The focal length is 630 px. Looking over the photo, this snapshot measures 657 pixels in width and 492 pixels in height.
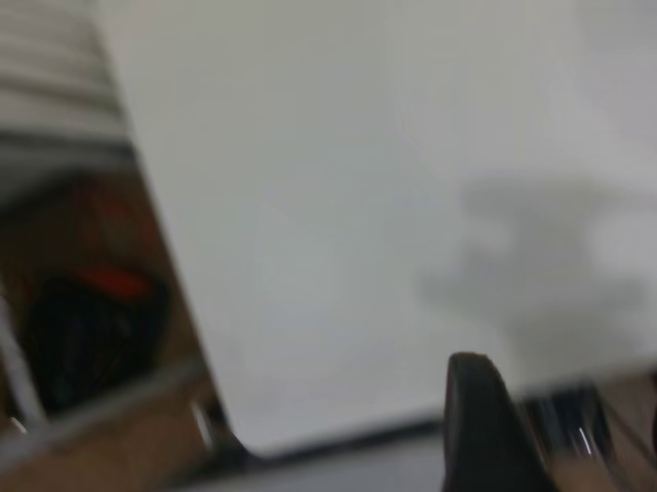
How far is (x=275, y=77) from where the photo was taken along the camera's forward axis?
1.860 ft

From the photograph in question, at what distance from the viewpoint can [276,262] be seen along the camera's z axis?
581 millimetres

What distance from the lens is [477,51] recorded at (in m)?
0.507

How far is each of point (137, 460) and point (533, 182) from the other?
147.9cm

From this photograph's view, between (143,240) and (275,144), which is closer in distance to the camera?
(275,144)

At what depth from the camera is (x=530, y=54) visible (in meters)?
0.494

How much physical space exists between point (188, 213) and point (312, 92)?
0.168 metres

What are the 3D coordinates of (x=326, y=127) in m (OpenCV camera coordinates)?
(-0.007, -0.111, 0.554)

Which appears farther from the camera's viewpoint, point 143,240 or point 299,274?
point 143,240

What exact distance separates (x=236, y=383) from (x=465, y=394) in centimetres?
52.5

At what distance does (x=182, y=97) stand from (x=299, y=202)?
0.509 feet

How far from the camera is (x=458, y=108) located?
1.691 feet

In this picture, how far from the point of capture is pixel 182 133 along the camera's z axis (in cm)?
60.3

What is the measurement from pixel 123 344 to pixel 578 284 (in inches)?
50.08

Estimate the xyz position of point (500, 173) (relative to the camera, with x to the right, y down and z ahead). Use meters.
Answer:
(0.133, -0.065, 0.508)

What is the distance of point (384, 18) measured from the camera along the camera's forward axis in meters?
0.530

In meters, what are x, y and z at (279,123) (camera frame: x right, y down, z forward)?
(-0.050, -0.118, 0.569)

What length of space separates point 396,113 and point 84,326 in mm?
1256

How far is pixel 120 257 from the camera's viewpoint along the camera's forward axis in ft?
5.431

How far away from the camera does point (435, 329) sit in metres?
0.536
